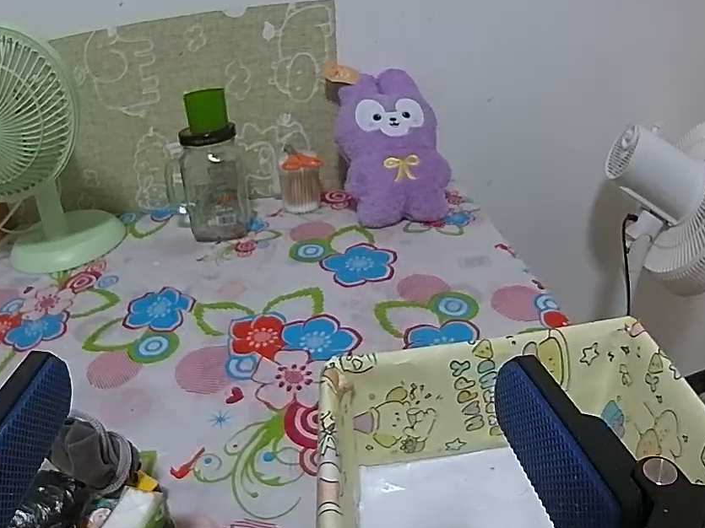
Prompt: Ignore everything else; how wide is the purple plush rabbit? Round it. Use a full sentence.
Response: In reality, the purple plush rabbit is 5 in wide.

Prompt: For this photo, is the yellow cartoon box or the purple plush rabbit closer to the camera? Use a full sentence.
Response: Between the yellow cartoon box and the purple plush rabbit, the lens is nearest to the yellow cartoon box.

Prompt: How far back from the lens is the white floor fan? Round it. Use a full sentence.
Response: The white floor fan is at a depth of 23 in.

